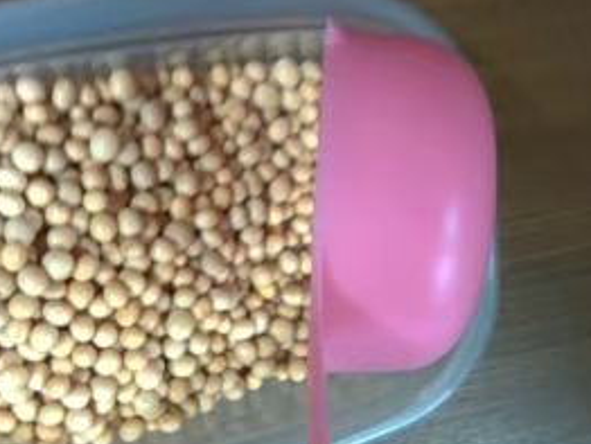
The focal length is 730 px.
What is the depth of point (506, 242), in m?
0.29
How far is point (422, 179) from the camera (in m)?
0.13
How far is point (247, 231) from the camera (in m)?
0.21
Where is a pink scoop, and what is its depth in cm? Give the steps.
Pixel: (407, 122)
Opposite edges: (406, 37), (406, 368)
Size in pixels = 368 - 37 = 331 px
True size ≈ 6.6 cm
Depth = focal length * true size / size in pixels = 730 * 6.6 / 331 = 14.6 cm
